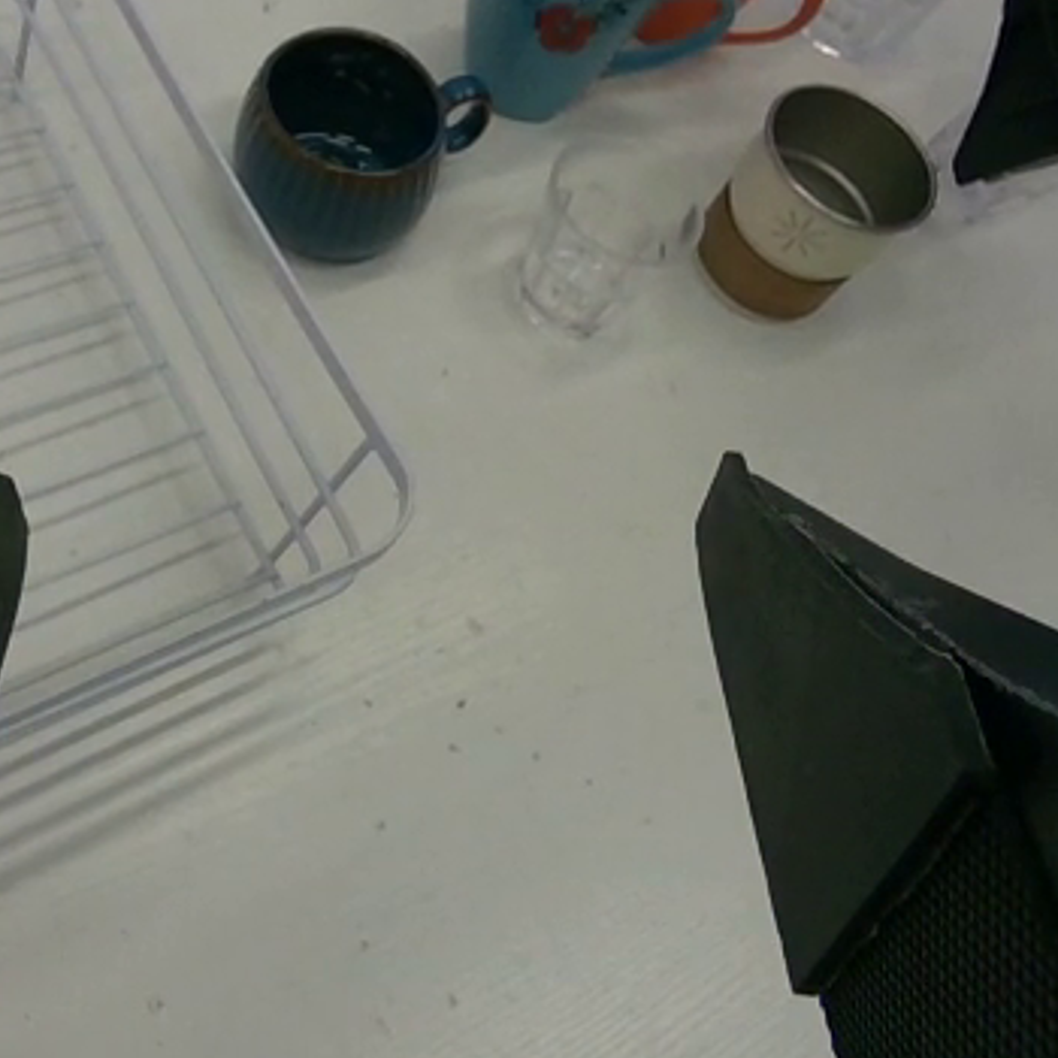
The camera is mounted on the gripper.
> To avoid crossing, the arm entering from the image's left edge should take which object, the tan cup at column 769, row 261 or the dark-blue mug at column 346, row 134?
The dark-blue mug.
> Imagine showing someone this image flipped left-to-right; which object would they see farther right, the dark-blue mug or the tan cup?
The dark-blue mug.
